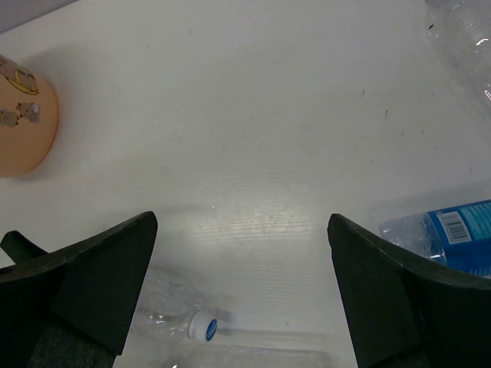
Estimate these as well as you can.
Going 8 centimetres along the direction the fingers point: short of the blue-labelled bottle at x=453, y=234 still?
No.
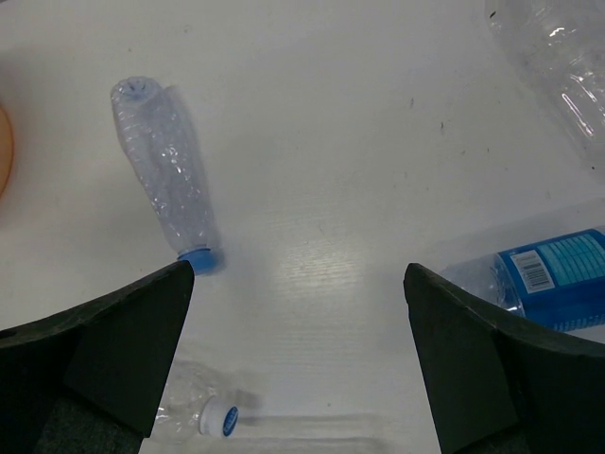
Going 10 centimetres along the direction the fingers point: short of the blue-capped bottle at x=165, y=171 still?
Yes.
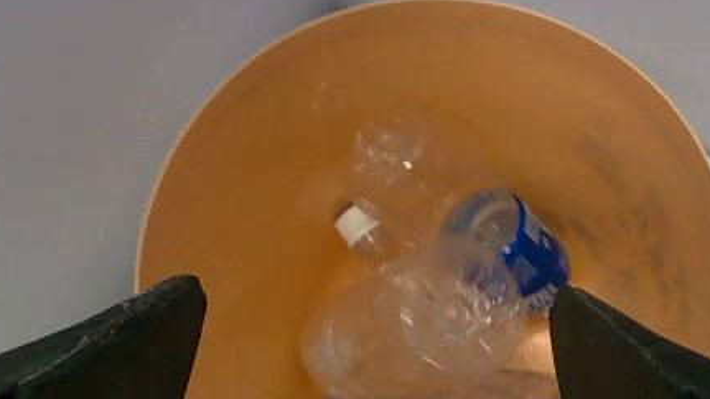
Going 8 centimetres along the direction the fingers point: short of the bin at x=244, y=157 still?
Yes.
